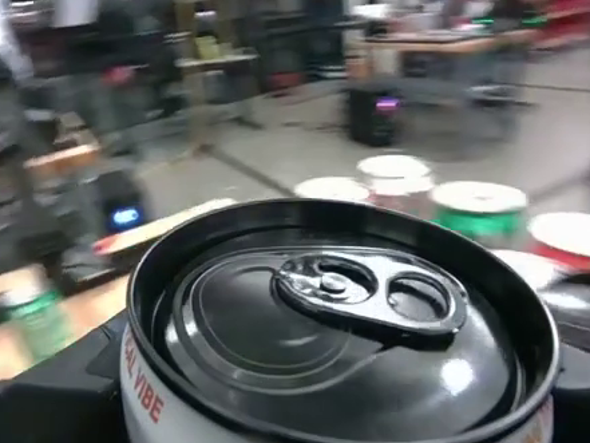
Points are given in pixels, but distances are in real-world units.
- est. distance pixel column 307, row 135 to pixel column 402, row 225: 4.01 meters
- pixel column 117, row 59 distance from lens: 3.81 meters
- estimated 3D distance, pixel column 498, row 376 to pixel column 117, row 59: 4.35 meters
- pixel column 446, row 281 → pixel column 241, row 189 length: 3.11 meters
